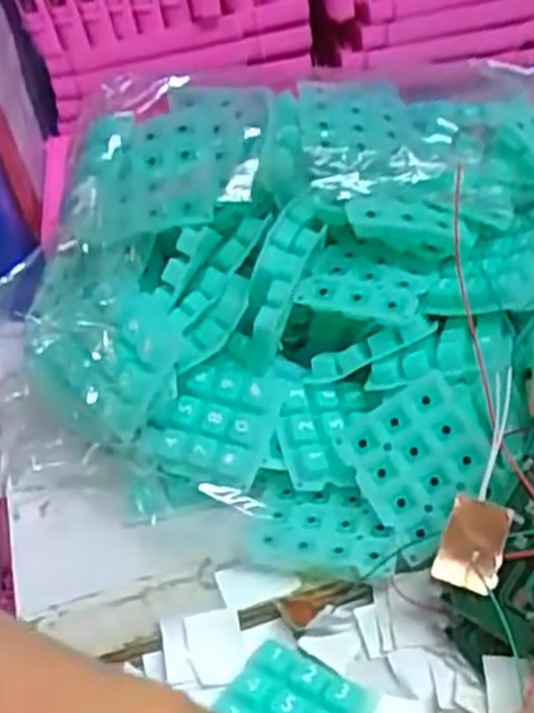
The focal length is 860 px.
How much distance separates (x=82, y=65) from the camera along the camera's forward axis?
1.786 ft

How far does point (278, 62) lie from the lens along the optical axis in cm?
57.1

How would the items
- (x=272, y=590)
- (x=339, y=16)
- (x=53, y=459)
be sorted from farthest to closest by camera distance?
(x=339, y=16) → (x=53, y=459) → (x=272, y=590)

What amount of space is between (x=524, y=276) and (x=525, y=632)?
0.453ft

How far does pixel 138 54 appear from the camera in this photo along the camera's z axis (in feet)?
1.76

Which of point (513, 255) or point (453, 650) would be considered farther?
point (513, 255)

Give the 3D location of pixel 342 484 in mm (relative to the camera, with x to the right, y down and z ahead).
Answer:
(31, 52, 349)

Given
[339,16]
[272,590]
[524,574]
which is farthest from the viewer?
[339,16]

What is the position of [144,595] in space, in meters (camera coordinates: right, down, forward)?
(-0.049, 0.095, 0.342)

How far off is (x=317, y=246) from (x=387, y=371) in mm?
60

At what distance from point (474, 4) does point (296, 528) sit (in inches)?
14.67

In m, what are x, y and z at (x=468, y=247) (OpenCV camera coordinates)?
(0.084, -0.045, 0.360)

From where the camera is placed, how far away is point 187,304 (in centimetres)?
36.2

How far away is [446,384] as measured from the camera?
33.6cm

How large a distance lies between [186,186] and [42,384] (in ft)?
0.34

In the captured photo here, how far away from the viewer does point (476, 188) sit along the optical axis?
1.147 feet

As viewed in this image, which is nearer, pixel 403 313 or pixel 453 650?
pixel 453 650

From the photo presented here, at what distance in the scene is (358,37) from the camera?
553mm

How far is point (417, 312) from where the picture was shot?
353 mm

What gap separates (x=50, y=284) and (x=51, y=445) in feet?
0.23

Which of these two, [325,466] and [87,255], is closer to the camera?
[325,466]

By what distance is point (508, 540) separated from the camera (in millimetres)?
287

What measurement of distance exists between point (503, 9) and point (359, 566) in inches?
15.45
